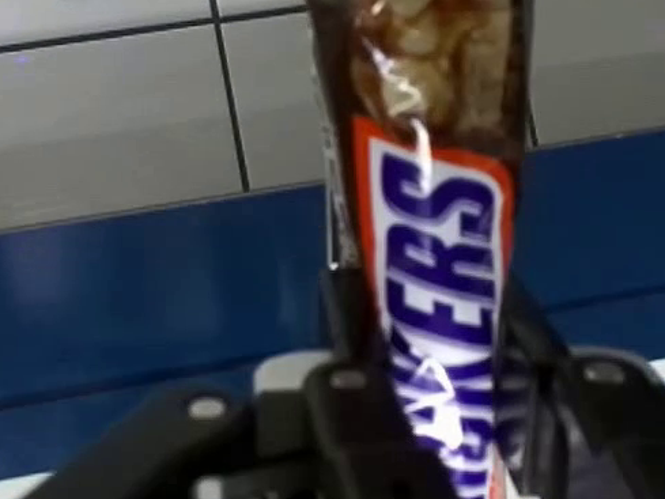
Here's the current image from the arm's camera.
the surface at [261, 259] camera range	0.308 meters.
the packet at pixel [435, 75] distance from lens	0.140 meters.
nearest pick (the surface at [401, 44], the surface at [660, 230])	The surface at [401, 44].
the surface at [565, 435] distance to camera	0.128 meters.
lens-to-surface at [67, 131] distance	0.635 meters.
range the packet at pixel [435, 75] to the surface at [660, 230]	0.215 meters.
camera-to-surface at [63, 127] distance	0.634 meters.
